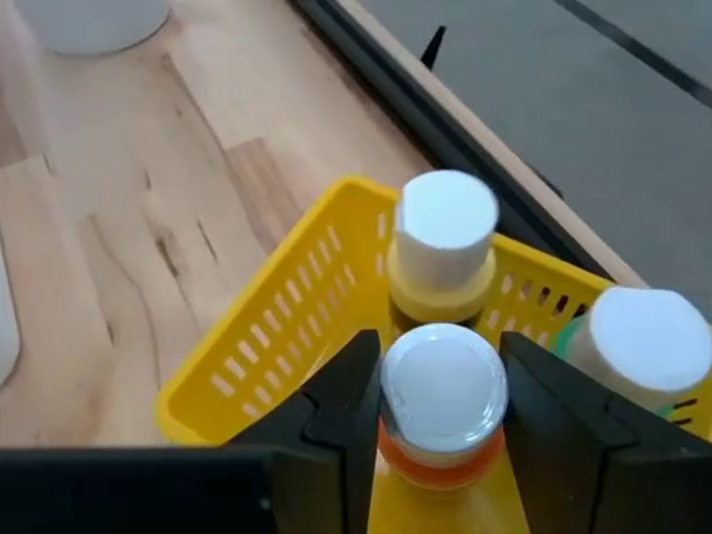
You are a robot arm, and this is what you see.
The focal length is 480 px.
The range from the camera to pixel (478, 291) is 13.4 centimeters.
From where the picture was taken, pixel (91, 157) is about 29.7 centimeters away.
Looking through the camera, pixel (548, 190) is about 25.8 centimeters away.
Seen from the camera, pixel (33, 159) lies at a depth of 30.0 centimeters.
